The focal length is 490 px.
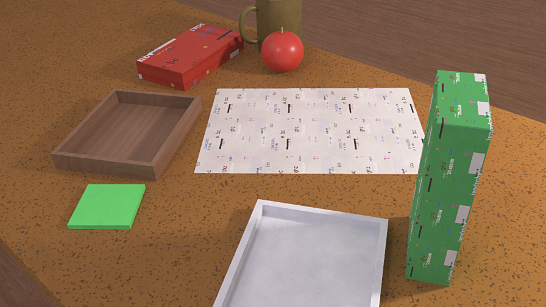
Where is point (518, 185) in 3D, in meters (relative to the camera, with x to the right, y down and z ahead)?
(0.285, 0.037, 0.573)

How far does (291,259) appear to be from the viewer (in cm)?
49.1

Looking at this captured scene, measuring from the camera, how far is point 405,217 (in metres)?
0.54

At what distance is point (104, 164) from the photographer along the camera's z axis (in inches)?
23.71

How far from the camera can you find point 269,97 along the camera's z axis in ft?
2.47

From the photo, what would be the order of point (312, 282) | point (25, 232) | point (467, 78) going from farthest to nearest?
point (25, 232)
point (312, 282)
point (467, 78)

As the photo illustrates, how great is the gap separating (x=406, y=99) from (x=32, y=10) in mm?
839

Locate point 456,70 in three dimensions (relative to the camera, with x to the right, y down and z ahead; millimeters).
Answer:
(921, -418, 2481)

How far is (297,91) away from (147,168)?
279 mm

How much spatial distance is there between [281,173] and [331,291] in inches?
7.26

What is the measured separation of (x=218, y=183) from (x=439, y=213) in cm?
27.3

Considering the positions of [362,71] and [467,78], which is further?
[362,71]

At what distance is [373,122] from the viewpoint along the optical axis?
0.69 m

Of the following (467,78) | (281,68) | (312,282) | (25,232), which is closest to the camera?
(467,78)

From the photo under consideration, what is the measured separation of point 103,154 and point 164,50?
0.820 feet

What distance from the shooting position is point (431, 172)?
0.39 meters

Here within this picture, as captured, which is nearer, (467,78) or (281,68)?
(467,78)

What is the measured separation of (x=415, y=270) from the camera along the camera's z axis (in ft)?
1.51

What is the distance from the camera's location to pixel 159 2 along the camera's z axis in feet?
3.60

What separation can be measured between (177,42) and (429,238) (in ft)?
1.89

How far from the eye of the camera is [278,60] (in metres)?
0.78

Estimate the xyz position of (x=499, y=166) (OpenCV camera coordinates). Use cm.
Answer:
(27.6, 1.6, 60.2)

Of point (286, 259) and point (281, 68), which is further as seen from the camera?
point (281, 68)
